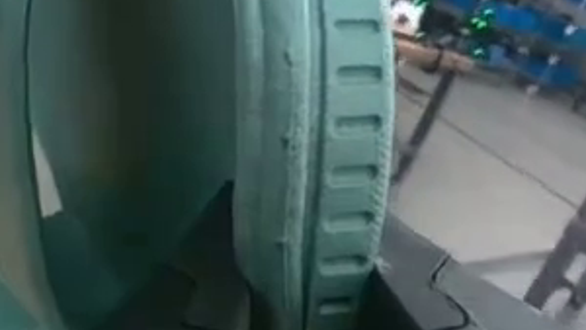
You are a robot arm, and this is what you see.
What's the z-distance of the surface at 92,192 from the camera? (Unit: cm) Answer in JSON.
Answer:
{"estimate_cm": 16.4}
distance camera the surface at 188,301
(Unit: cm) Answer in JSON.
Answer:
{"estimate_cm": 6.6}
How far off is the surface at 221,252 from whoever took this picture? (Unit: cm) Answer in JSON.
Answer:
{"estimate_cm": 7.8}
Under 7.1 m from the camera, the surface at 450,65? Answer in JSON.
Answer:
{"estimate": true}
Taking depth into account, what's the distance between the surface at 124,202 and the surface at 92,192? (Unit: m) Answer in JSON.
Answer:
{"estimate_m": 0.009}
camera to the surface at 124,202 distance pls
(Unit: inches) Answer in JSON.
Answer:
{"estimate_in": 6.4}
